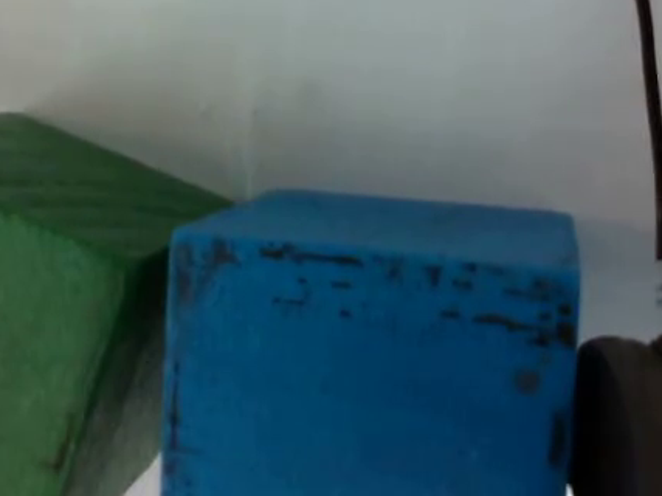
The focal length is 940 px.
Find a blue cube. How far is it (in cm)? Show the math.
Pixel: (366, 344)
Endpoints: (168, 344), (575, 344)
Size in the image = 575 - 168 = 407 px
Real size ≈ 4.8 cm
Depth = focal length × real size / size in the image = 940 × 4.8 / 407 = 11.1 cm
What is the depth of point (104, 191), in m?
0.146
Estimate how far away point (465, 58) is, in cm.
15.6
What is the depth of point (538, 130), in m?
0.154
